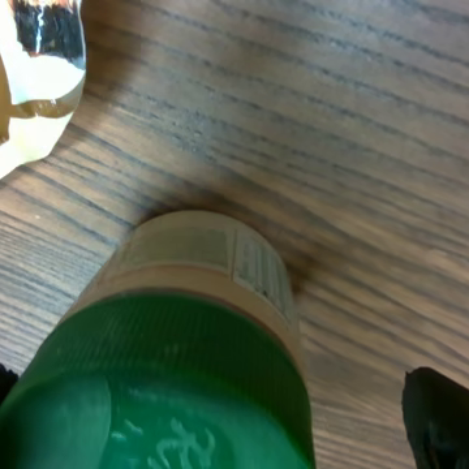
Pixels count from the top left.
In this camera frame, the fingers aim at the small container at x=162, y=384 once they move up.
In the left-right direction, the small container is displaced from the claw by 10 millimeters left.
